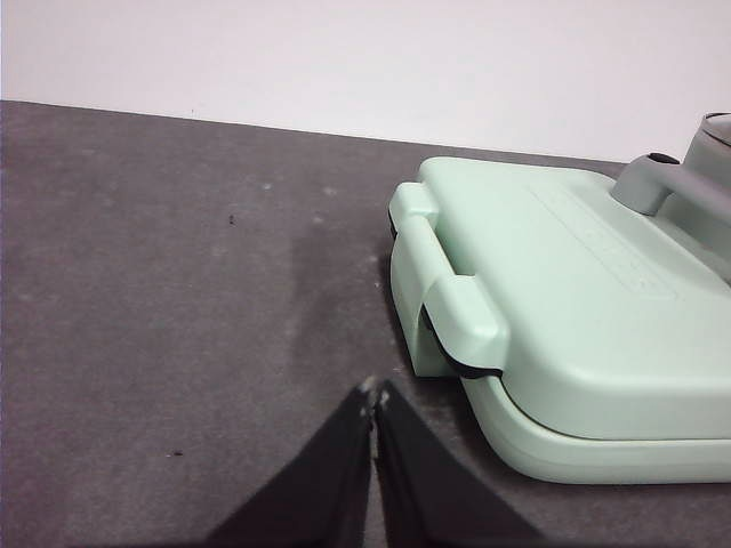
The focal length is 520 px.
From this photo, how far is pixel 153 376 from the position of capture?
28.8 cm

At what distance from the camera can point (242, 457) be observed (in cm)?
25.2

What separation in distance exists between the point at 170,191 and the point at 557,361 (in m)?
0.40

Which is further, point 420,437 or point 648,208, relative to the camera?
point 648,208

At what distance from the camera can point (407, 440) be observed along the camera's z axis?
0.295 feet

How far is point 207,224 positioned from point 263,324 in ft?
0.48

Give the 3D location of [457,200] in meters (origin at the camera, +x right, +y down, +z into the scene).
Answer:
(0.054, -0.048, 0.335)

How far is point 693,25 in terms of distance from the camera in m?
0.70

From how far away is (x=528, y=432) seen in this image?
0.22m

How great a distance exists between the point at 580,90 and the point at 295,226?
492mm

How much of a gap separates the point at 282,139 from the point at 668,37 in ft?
1.76

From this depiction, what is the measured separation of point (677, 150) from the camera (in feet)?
2.61

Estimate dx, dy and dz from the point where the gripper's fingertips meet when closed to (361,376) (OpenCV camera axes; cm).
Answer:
(-0.9, 3.2, 18.9)

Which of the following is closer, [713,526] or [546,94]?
[713,526]

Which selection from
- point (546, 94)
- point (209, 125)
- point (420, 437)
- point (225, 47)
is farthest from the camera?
point (546, 94)

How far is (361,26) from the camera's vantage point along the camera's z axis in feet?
2.11

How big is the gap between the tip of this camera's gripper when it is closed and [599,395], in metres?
0.13

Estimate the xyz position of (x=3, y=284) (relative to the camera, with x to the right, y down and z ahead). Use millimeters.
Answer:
(-239, 7, 336)

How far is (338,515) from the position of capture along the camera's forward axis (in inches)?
3.02

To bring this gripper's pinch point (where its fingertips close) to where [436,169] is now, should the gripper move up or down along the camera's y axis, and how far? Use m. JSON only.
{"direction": "up", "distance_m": 0.107}

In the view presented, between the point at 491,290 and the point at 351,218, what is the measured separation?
261mm

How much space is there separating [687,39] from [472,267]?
65.1cm

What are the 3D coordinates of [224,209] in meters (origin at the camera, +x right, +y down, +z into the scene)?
(-0.136, -0.059, 0.472)

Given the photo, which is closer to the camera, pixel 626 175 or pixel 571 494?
pixel 571 494

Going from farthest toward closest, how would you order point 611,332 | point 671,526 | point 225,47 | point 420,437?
point 225,47, point 671,526, point 611,332, point 420,437

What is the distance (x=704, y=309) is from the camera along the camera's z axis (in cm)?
25.9

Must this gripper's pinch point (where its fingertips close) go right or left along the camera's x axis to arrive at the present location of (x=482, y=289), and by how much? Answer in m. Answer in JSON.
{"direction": "right", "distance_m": 0.053}
